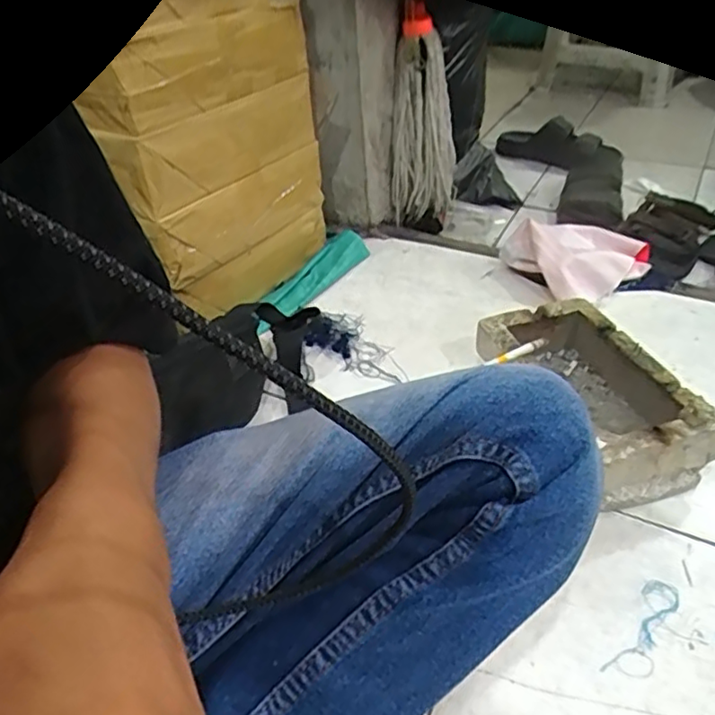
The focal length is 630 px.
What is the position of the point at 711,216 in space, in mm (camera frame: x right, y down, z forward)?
(687, -272, 1217)

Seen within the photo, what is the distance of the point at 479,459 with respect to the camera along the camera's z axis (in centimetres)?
31.0

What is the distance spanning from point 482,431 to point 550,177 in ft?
3.33

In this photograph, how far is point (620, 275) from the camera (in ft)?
2.68

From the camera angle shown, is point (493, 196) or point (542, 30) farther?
point (542, 30)

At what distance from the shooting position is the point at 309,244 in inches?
35.18

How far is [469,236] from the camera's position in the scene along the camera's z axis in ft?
3.68

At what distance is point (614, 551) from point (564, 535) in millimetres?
245

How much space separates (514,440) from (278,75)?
601 millimetres

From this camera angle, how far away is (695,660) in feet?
1.49

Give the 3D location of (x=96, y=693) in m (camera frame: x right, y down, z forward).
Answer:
(-0.060, 0.077, 0.144)

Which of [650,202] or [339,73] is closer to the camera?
[339,73]

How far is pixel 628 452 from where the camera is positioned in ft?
1.66

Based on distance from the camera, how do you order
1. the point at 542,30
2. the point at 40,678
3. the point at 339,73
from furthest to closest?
1. the point at 542,30
2. the point at 339,73
3. the point at 40,678

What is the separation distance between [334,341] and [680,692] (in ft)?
1.57

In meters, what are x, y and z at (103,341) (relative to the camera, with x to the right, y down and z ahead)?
(-0.133, -0.008, 0.328)

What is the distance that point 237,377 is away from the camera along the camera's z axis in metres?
0.68

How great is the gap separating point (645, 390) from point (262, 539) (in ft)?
1.41

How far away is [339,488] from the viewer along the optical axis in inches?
12.97

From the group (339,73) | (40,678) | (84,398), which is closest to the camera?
(40,678)

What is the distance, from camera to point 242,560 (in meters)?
0.32

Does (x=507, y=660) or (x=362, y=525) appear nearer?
(x=362, y=525)

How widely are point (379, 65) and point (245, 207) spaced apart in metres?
0.30
